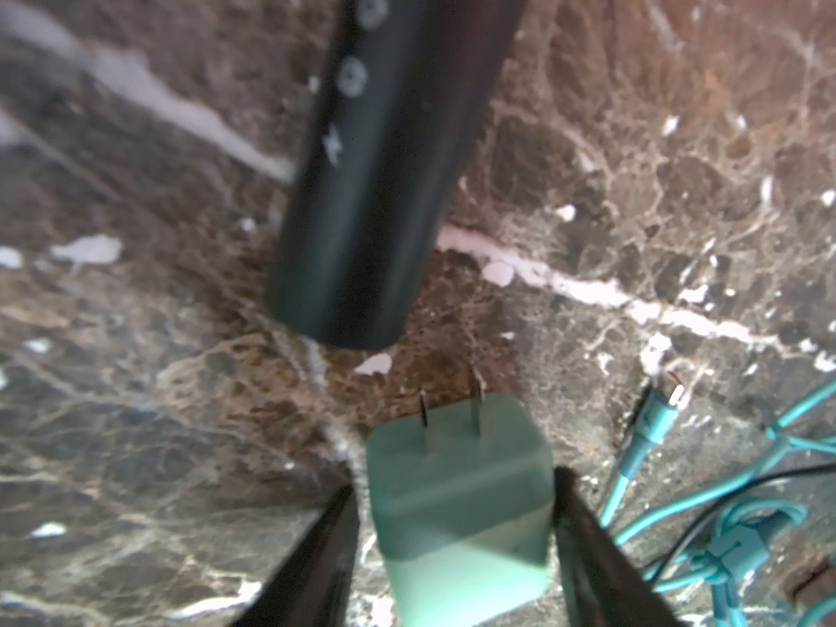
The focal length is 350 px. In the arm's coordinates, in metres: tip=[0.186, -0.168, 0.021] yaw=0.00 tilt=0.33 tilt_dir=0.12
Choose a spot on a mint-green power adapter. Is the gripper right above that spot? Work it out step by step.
Mint-green power adapter: pixel (484, 565)
Spot straight below the gripper: (453, 503)
Offset right in the image ≈ 0.002 m
Offset up in the image ≈ 0.001 m
Image right, in the arm's axes = (cos(yaw), sin(yaw)) = (cos(0.00), sin(0.00)) = (1.000, 0.000)
Image up, in the arm's axes = (-sin(yaw), cos(yaw)) = (0.000, 1.000)
Move = offset right * image right + offset up * image up = 0.002 * (1.000, 0.000) + 0.001 * (0.000, 1.000) = (0.002, 0.001) m
New position = tip + move = (0.186, -0.168) + (0.002, 0.001) = (0.188, -0.167) m
Length of the move = sqrt(0.002^2 + 0.001^2) = 0.002 m
Lined up (within 0.02 m)? 0.002 < 0.02, so yes
